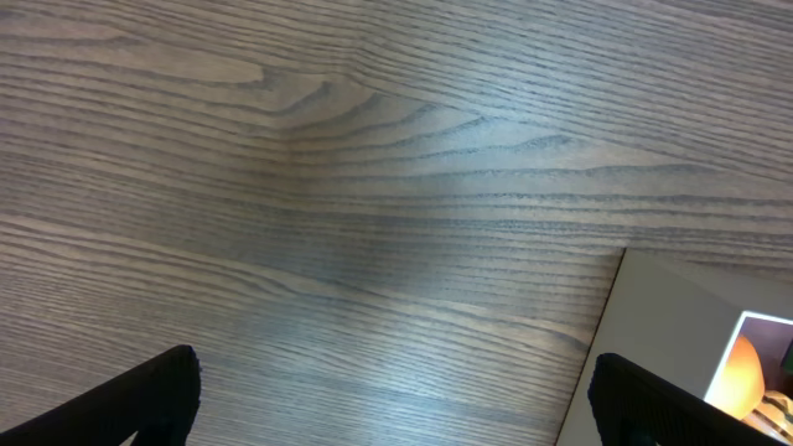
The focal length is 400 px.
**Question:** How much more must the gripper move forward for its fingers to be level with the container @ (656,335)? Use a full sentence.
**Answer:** The along-axis distance from the fingertips to the container @ (656,335) works out to 95 millimetres.

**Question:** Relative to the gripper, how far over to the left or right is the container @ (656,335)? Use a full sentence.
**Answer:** Measured left/right from the fingertips, the container @ (656,335) sits 138 millimetres right.

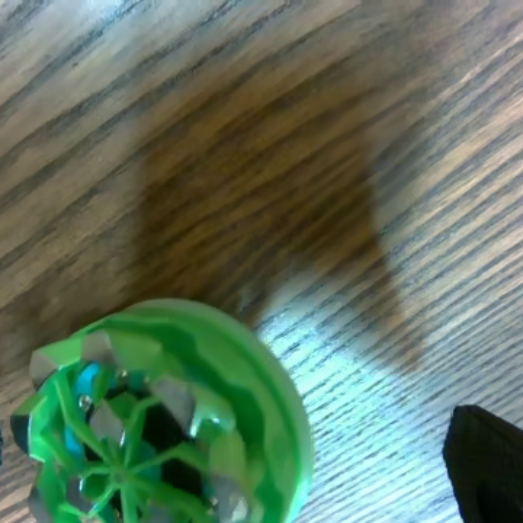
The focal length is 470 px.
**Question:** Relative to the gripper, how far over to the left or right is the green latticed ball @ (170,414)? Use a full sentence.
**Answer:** Measured left/right from the fingertips, the green latticed ball @ (170,414) sits 7 millimetres left.

